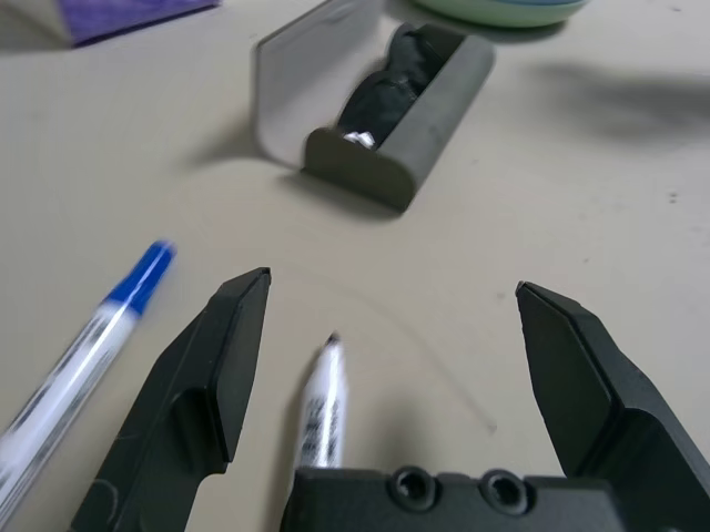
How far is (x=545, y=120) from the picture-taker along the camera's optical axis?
0.939ft

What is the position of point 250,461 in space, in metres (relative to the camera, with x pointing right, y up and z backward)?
(-0.033, -0.061, -0.139)

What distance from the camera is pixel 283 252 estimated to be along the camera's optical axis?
19.3cm

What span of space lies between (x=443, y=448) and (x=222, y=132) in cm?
19.4

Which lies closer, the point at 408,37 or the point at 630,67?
the point at 408,37

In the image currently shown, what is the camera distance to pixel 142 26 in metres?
0.305

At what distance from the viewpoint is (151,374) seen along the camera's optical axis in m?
0.078

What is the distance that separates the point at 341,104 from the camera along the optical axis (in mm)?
265

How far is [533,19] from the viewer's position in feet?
1.182

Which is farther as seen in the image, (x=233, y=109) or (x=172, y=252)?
(x=233, y=109)

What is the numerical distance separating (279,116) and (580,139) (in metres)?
0.189

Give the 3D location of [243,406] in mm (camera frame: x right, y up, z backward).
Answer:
(-25, -30, -97)

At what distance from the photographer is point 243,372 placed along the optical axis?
0.097 meters

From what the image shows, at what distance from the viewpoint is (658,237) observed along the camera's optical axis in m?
0.227

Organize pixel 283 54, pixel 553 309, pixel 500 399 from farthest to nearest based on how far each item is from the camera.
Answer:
pixel 283 54, pixel 500 399, pixel 553 309

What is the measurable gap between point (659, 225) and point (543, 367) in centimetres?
17.9

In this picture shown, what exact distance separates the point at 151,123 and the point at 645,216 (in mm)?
274

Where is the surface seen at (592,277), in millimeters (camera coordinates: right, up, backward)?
(112, -4, -204)

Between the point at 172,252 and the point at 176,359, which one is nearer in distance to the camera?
the point at 176,359

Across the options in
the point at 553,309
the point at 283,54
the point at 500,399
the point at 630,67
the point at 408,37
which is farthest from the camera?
the point at 630,67

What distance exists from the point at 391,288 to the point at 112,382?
11.0 cm

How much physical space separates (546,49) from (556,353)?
34.0 cm

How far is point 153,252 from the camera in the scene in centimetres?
17.2
